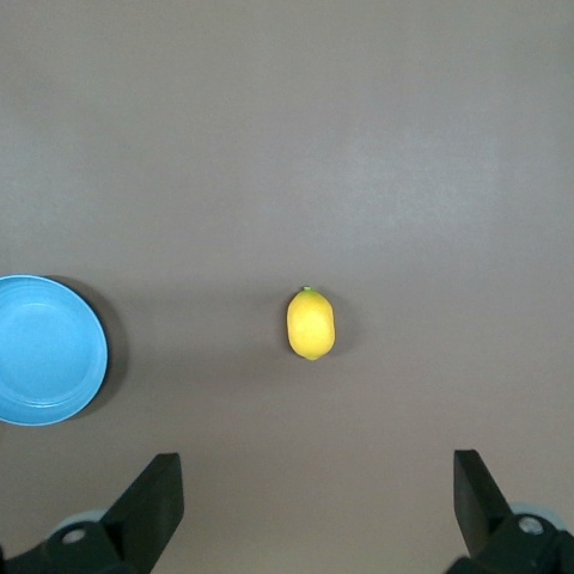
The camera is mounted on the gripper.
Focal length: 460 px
Measured sideways from the fingers, the position of the lemon is 3.3 cm left.
Counting only the direction the gripper points, the lemon is ahead of the jaw tips by 39.7 cm.
